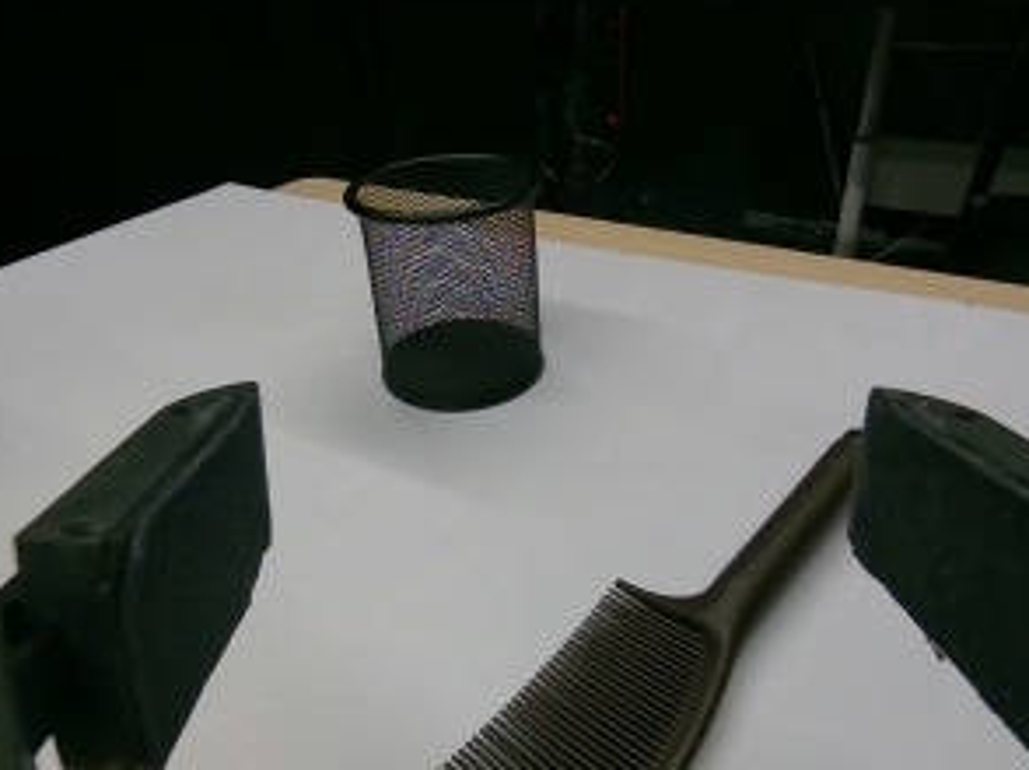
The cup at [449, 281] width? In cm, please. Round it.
7
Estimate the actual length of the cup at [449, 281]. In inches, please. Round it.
5
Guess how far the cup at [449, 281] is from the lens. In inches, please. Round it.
13
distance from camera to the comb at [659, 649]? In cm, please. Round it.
23
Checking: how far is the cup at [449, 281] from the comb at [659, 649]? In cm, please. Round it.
17
